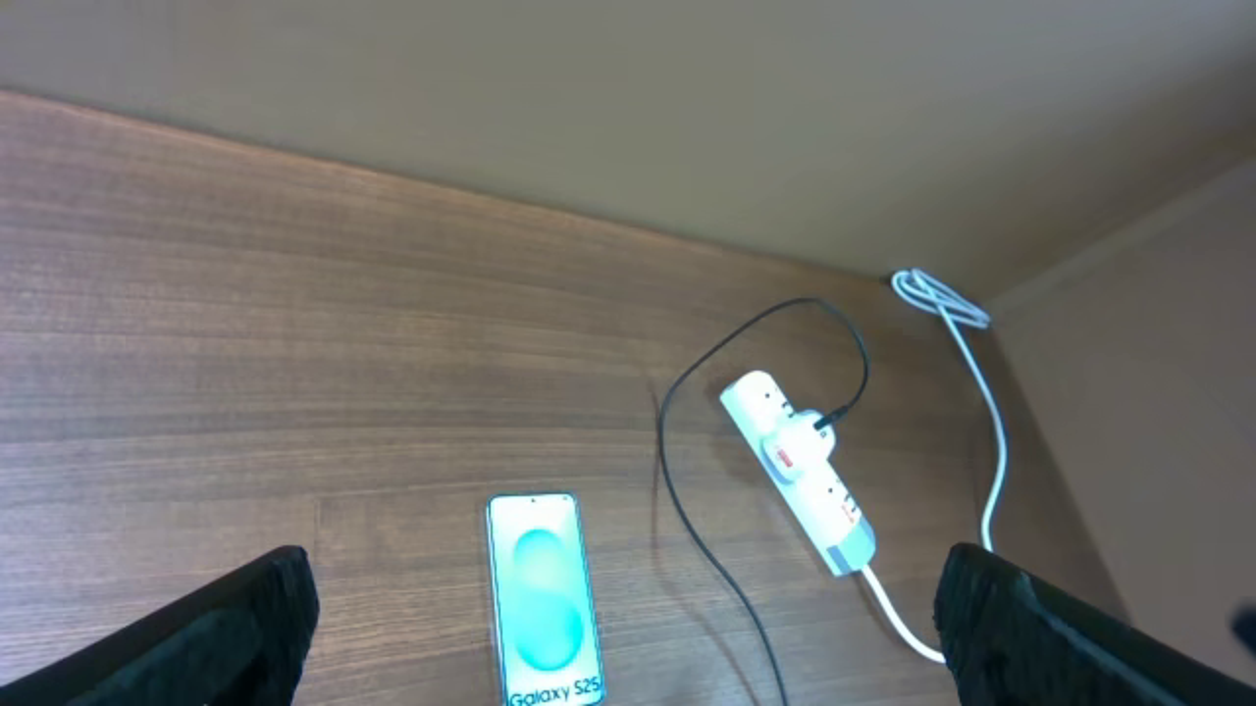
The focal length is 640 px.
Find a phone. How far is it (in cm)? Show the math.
Position in the image: (542, 595)
Opposite edges: (496, 605), (592, 594)
Size in the image = √((592 − 496)² + (605 − 594)²) = 97 px
Physical size ≈ 6.9 cm
Depth = focal length × physical size ÷ size in the image = 640 × 6.9 ÷ 97 = 45.5 cm
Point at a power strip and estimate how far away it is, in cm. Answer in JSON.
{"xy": [817, 497], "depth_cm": 59.5}
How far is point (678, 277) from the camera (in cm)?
67.8
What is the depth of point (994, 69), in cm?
56.5
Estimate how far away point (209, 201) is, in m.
0.46
